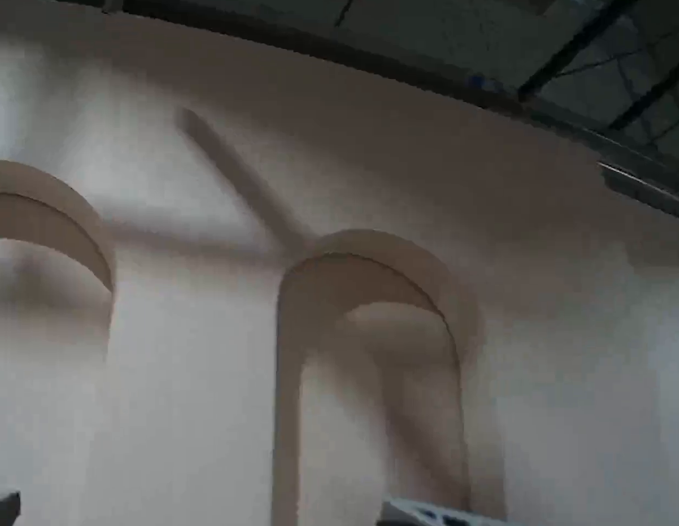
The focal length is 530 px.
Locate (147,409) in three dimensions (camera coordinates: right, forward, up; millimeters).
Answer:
(-495, 1321, -383)

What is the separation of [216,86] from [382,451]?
1.427 m

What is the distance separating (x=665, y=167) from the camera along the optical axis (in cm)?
313.6

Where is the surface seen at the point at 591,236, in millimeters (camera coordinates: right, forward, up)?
(1095, 2485, 125)

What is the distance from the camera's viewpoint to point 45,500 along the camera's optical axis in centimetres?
124.0

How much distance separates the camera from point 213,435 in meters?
1.366

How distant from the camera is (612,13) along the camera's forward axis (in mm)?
1970

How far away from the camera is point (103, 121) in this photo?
1.699 m

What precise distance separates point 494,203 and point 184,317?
4.544 feet

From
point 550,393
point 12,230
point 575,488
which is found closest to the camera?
point 12,230

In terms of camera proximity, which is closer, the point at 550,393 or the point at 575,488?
the point at 575,488

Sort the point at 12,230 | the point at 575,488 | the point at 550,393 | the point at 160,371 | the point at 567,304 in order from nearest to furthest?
the point at 160,371 < the point at 12,230 < the point at 575,488 < the point at 550,393 < the point at 567,304

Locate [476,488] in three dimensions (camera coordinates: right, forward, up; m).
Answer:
(0.490, 1.807, -0.751)

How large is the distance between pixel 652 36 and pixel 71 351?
169.54 inches

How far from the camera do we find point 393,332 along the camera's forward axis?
6.639 feet

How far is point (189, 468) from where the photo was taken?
129.8 centimetres

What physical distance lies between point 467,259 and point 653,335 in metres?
1.294

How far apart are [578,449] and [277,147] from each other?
4.892 feet

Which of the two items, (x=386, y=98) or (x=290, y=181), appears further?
(x=386, y=98)

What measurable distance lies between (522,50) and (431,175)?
240.3cm

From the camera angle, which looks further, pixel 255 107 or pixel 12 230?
pixel 255 107

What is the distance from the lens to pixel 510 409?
1.844m

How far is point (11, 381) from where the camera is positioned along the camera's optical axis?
4.424ft
